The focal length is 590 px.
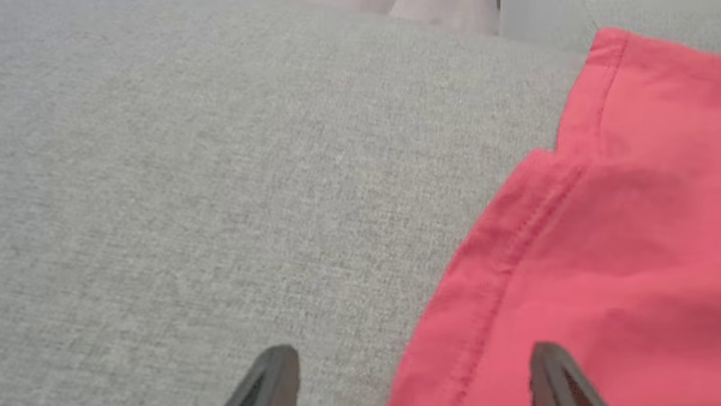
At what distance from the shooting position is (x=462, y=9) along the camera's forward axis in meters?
1.722

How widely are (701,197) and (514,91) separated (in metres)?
0.103

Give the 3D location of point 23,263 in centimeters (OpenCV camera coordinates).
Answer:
(-8.8, 1.6, 16.1)

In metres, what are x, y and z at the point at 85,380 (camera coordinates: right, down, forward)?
(-0.062, 0.040, 0.133)

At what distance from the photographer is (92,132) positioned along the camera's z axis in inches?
8.47

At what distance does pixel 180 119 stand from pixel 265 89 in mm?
41

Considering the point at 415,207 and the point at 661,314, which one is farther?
the point at 415,207

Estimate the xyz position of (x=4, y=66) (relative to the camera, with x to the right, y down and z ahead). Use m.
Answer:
(-0.140, -0.053, 0.256)

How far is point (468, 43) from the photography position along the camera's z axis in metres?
0.335

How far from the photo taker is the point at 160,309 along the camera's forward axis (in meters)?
0.151

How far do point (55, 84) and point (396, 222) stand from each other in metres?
0.148

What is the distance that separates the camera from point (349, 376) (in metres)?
0.137

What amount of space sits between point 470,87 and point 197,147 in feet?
0.422

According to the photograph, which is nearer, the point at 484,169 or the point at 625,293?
the point at 625,293

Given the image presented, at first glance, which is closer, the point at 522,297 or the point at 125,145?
the point at 522,297

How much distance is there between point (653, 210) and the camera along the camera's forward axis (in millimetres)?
190

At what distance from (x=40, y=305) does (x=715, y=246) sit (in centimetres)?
19.6

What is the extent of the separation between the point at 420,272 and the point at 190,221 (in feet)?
0.226

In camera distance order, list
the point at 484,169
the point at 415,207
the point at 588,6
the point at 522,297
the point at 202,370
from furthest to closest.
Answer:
the point at 588,6 → the point at 484,169 → the point at 415,207 → the point at 522,297 → the point at 202,370

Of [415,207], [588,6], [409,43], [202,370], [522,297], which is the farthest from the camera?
[588,6]

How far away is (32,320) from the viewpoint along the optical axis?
0.146m

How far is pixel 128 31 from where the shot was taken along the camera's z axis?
0.297 metres

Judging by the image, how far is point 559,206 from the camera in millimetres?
183
